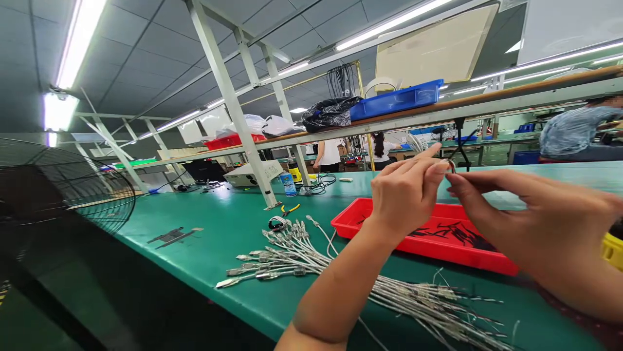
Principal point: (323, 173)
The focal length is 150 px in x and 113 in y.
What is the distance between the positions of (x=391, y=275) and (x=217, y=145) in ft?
3.60

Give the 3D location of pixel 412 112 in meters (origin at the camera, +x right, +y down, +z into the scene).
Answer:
(0.247, -0.224, 0.422)

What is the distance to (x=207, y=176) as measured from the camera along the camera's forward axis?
6.482ft

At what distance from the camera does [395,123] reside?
1.482 feet

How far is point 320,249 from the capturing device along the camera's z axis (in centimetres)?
42.3

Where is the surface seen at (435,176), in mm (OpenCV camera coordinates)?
(110, 4, 150)

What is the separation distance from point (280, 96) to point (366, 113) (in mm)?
738

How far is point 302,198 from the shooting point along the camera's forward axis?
1.03 metres

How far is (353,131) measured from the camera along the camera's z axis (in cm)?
51.1

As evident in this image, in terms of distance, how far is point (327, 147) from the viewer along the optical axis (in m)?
2.69

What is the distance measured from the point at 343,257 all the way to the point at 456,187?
17.7cm

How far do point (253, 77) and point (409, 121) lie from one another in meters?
0.82

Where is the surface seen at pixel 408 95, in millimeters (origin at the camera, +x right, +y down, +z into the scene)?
(218, -266, 393)

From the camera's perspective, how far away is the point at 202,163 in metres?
1.77

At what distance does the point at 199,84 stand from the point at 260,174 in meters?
4.80

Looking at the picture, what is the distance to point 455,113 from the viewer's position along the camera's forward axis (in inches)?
15.42

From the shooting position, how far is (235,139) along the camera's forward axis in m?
0.81
